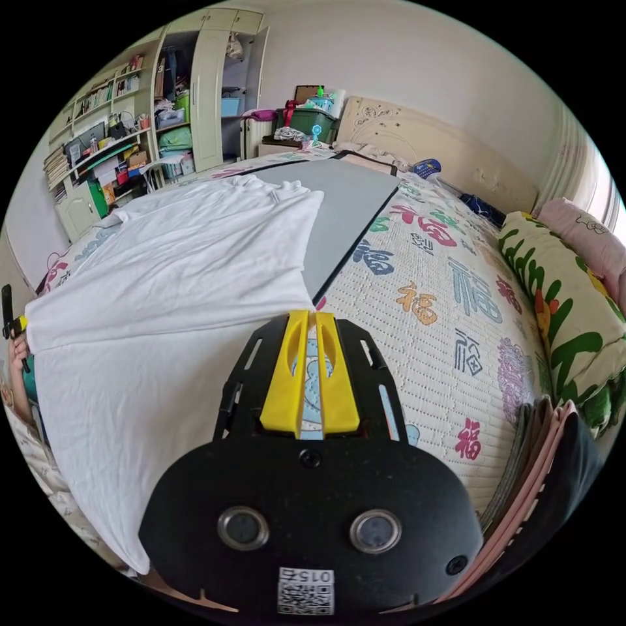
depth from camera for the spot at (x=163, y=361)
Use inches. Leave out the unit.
6.9
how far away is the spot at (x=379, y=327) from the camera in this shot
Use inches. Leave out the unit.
11.1
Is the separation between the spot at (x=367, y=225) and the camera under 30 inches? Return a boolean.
true
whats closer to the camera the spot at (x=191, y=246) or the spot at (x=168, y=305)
spot at (x=168, y=305)
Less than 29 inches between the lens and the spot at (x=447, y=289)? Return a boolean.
true
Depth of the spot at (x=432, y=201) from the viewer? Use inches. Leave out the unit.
34.0
